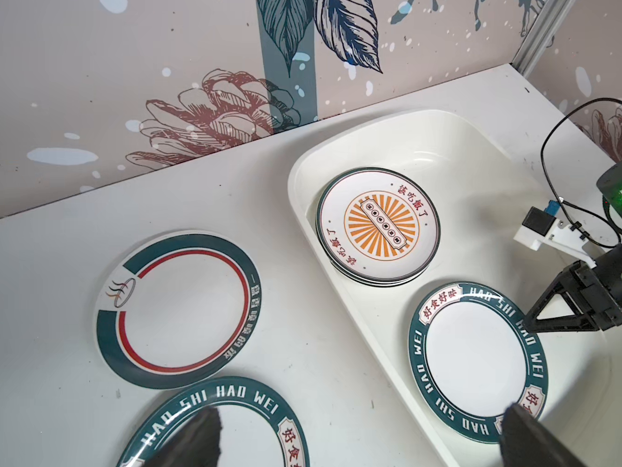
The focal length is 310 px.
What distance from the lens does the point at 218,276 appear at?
42.5cm

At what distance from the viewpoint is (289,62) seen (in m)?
0.496

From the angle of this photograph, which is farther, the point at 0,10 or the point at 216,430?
the point at 0,10

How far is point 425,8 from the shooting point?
1.714 ft

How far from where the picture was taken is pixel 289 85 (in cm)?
52.3

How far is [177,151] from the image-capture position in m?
0.523

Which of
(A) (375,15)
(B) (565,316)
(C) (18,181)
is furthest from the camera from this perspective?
(A) (375,15)

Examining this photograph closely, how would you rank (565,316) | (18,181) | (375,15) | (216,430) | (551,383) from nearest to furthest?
(216,430) < (565,316) < (551,383) < (18,181) < (375,15)

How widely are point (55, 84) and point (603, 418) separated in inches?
28.50

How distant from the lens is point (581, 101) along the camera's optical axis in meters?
0.636

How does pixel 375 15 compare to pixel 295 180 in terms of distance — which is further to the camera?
pixel 375 15

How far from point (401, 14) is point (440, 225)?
1.125 ft

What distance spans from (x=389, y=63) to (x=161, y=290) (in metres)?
0.514

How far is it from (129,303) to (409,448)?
35.9 centimetres

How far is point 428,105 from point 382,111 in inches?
3.89

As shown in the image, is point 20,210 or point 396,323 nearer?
point 396,323

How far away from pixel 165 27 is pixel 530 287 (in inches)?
22.77

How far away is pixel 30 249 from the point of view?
447mm

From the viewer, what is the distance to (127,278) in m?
0.418

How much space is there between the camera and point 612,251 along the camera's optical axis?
30.1cm

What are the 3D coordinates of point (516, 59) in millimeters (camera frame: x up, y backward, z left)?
(407, -721, -516)

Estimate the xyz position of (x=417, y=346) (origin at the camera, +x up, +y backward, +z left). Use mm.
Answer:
(-131, -371, -133)

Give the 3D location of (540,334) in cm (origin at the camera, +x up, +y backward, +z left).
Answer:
(-13.2, -39.1, -32.1)
